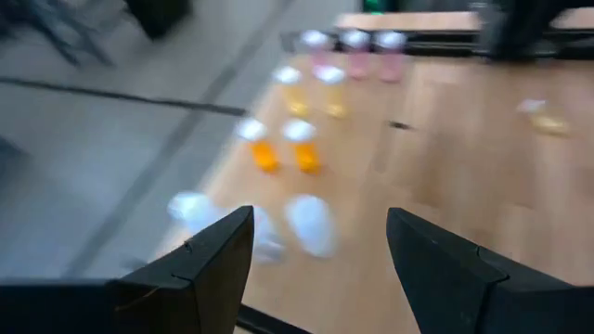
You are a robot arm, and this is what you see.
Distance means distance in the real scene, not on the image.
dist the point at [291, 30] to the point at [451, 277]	112.0 in
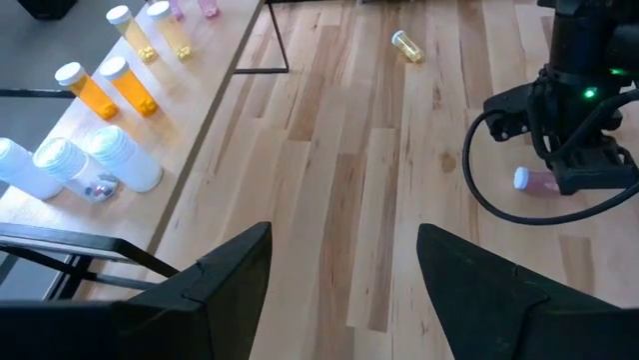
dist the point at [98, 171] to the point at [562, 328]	13.7 in
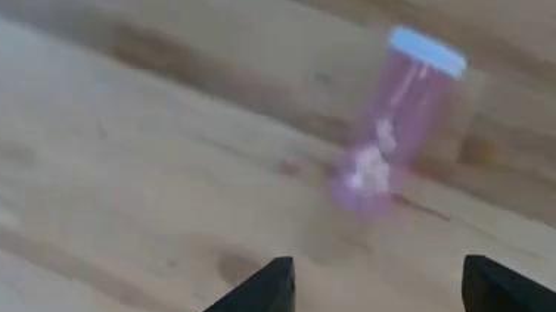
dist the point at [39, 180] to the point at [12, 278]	2.0 in
